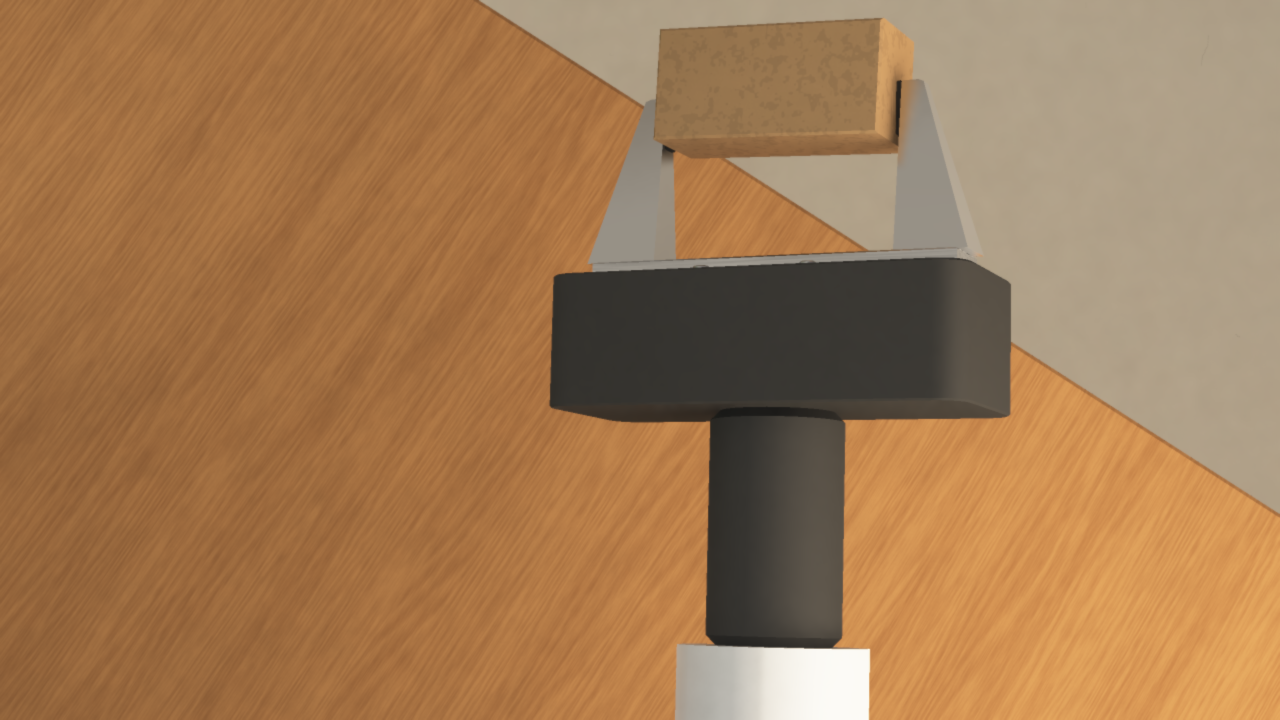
The box at <781, 88> or the spot at <329, 238>: which one is nearer the camera?
the box at <781, 88>
In the actual world, the box at <781, 88> is how far from the spot at <721, 327> in cm?
~7.6 cm
What's the distance to the spot at <953, 268> from the camera position in cm?
~63.0 cm
